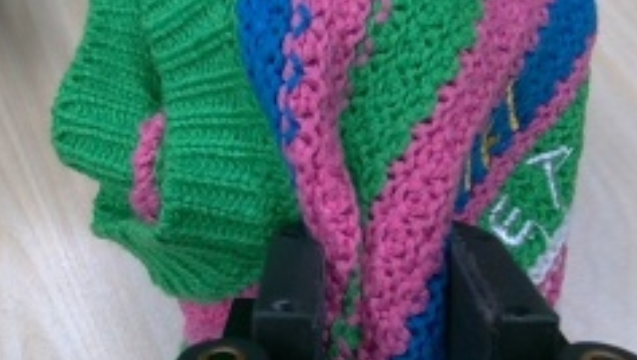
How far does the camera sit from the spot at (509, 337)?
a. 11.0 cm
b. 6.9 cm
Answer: b. 6.9 cm
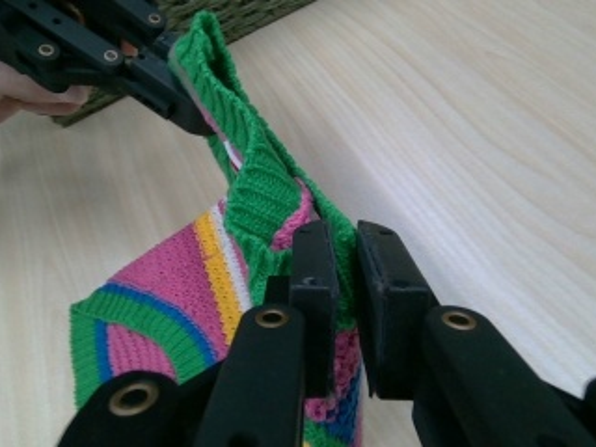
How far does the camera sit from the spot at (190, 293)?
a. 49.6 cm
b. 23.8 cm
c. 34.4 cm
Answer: b. 23.8 cm
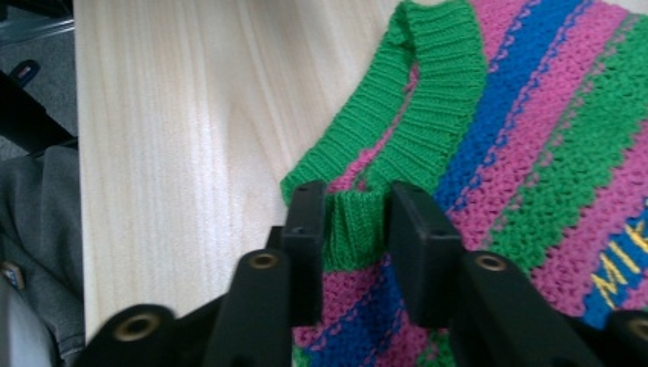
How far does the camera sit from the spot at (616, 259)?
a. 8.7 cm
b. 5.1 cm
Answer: a. 8.7 cm
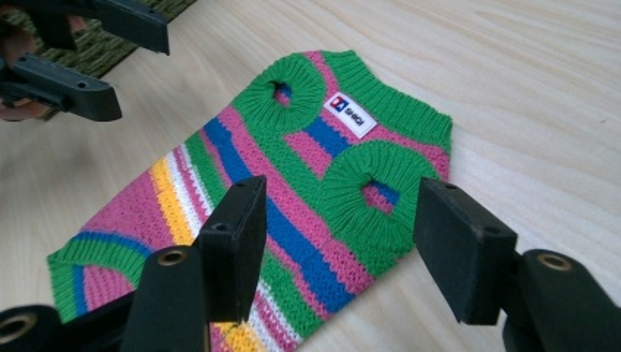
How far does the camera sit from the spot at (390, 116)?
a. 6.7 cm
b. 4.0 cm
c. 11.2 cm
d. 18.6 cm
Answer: d. 18.6 cm
